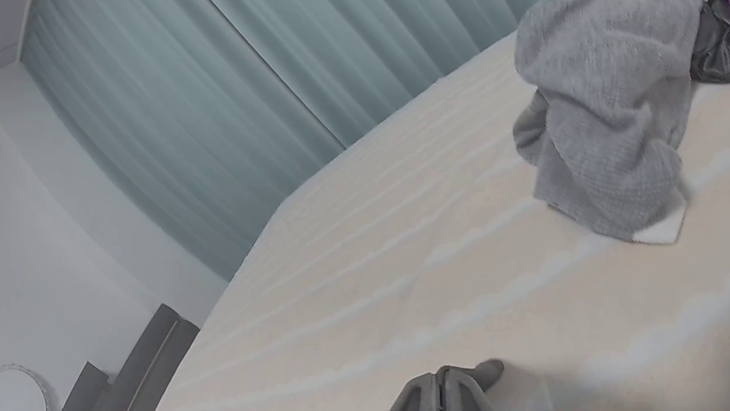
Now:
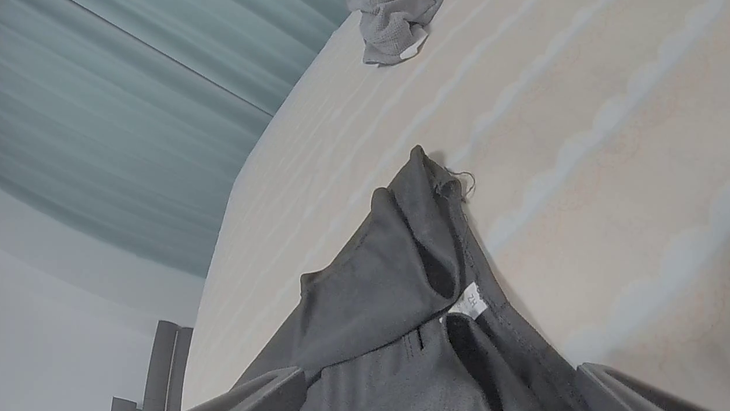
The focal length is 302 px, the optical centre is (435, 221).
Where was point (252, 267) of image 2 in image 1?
[251, 408]
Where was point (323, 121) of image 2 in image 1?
[413, 237]
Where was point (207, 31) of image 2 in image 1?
[299, 34]
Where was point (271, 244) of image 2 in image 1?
out of view
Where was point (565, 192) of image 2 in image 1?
out of view
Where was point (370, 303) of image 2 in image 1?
out of view
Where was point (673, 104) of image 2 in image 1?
out of view
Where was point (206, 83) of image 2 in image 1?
[283, 89]
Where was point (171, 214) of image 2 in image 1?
[209, 206]
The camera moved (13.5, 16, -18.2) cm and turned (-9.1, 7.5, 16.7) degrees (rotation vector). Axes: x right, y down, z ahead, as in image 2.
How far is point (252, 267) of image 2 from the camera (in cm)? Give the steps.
Same point in image 1: (251, 408)
Lens distortion: too large to triangulate
Depth by eye ≈ 49.1 cm
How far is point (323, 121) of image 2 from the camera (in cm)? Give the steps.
Same point in image 1: (413, 237)
Lens distortion: too large to triangulate
Depth by eye ≈ 51.7 cm
